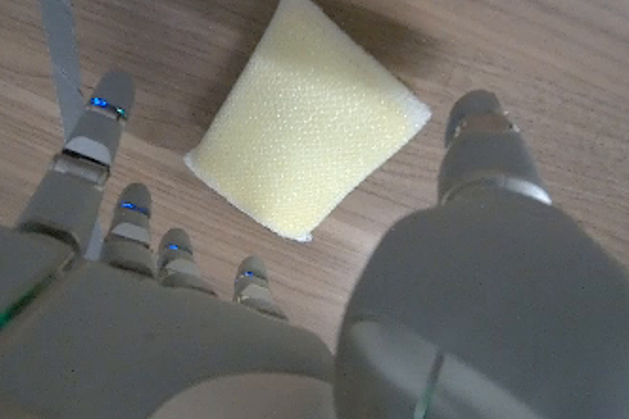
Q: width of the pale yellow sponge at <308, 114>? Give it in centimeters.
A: Best guess: 6.9 cm.
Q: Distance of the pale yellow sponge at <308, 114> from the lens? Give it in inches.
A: Roughly 7.0 in.
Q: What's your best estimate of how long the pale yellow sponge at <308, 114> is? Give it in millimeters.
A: Around 97 mm, longest side.
